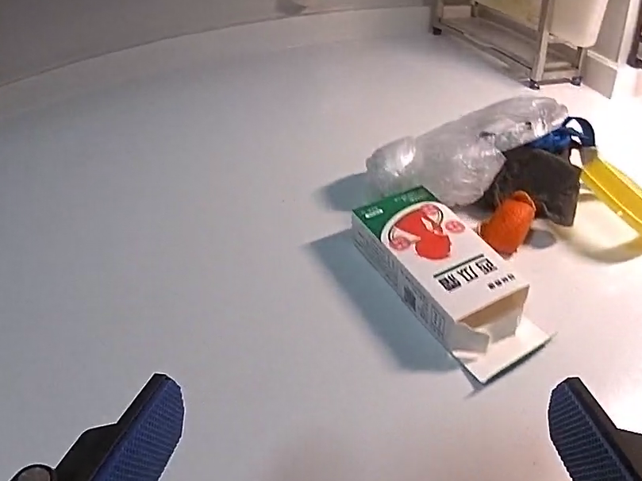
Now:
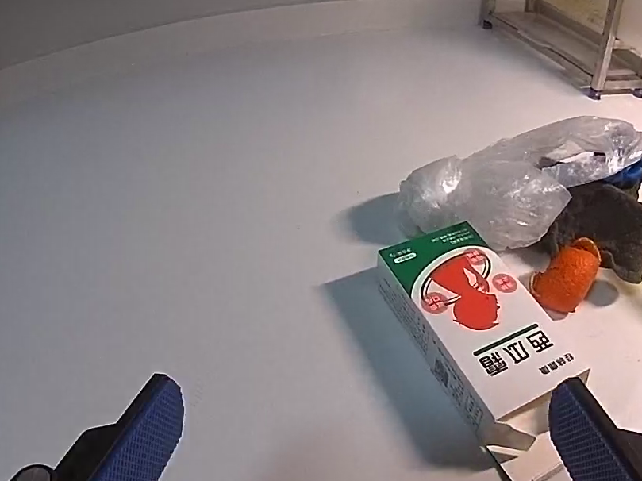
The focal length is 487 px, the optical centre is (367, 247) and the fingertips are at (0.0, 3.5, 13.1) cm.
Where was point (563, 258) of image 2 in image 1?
[503, 208]
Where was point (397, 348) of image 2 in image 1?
[372, 286]
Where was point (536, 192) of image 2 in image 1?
[475, 155]
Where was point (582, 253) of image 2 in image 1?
[519, 204]
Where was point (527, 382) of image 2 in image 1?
[478, 294]
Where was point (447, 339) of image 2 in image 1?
[412, 268]
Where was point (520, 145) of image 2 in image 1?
[462, 123]
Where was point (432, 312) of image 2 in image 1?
[399, 250]
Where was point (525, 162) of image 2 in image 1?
[467, 135]
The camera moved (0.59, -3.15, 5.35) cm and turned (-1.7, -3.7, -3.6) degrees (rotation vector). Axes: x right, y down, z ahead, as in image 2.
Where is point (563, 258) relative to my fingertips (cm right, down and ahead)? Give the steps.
In image 1: (503, 208)
Lens distortion: small
Without the rotation = (503, 208) rotated by (1.7, 3.7, 3.6) degrees = (541, 202)
Parallax in y = 202 - 258 = -56 px
Pixels from centre = 202 - 247 = -45 px
Depth = (focal length · move down - pixels from centre · move ahead) / parallax = (487 · (-3.15) - (-45) · 5.35) / (-56) = (-1534.05 - (-240.75)) / (-56) = -1293.3 / (-56) = 23.1 cm
Right of the camera ≈ 9.8 cm
Down from the camera ≈ 0.6 cm
From the fingertips = (right, down, depth) - fingertips = (9.8, 0.6, 23.1) - (0.0, 3.5, 13.1) = (9.8, -2.9, 10.0) cm
If I closed now, would that point be between the fingertips? no
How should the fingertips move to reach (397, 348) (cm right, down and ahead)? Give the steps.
In image 1: (372, 286)
Lens distortion: small
Without the rotation = (372, 286) rotated by (1.7, 3.7, 3.6) degrees = (401, 273)
Parallax in y = 273 - 348 = -75 px
Pixels from centre = 273 - 247 = 26 px
Depth = (focal length · move down - pixels from centre · move ahead) / parallax = (487 · (-3.15) - 26 · 5.35) / (-75) = (-1534.05 - 139.1) / (-75) = -1673.15 / (-75) = 22.3 cm
Right of the camera = (x - centre x) · depth / focal length = (397 - 367) · 22.3 / 487 = 1.4 cm
Down from the camera = (y - centre y) · depth / focal length = (348 - 247) · 22.3 / 487 = 4.6 cm
From the fingertips = (right, down, depth) - fingertips = (1.4, 4.6, 22.3) - (0.0, 3.5, 13.1) = (1.4, 1.1, 9.2) cm
If I closed now, would that point be between the fingertips? no
